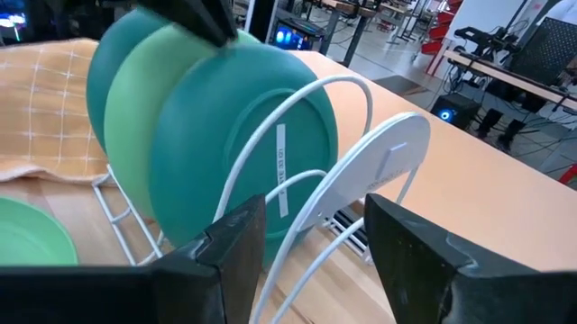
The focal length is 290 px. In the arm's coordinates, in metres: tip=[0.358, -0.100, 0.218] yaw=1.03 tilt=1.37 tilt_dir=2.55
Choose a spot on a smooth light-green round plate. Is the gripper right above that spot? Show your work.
Smooth light-green round plate: pixel (37, 244)
Spot straight below the gripper: below the picture
Offset right in the picture ~ -0.208 m
Offset up in the picture ~ 0.108 m
Picture right, in the arm's axes = (cos(yaw), sin(yaw)) = (cos(1.03), sin(1.03)) = (0.515, 0.857)
Picture up, in the arm's axes = (-sin(yaw), cos(yaw)) = (-0.857, 0.515)
Move = offset right * picture right + offset up * picture up = -0.208 * (0.515, 0.857) + 0.108 * (-0.857, 0.515) = (-0.200, -0.123) m
Target = tip + move = (0.358, -0.100) + (-0.200, -0.123) = (0.158, -0.223) m
Length of the move = sqrt((-0.200)**2 + (-0.123)**2) = 0.235 m
Lined up (within 0.02 m)? 0.235 >= 0.02, so no
